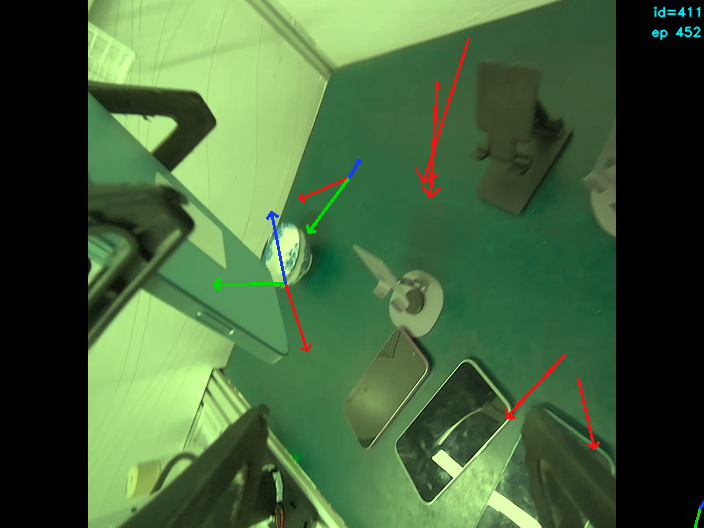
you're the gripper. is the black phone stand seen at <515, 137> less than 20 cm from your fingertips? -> no
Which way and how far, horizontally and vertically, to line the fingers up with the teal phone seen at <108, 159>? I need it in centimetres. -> left: 9.6 cm, up: 6.9 cm
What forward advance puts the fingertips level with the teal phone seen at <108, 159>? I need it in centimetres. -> 4.3 cm
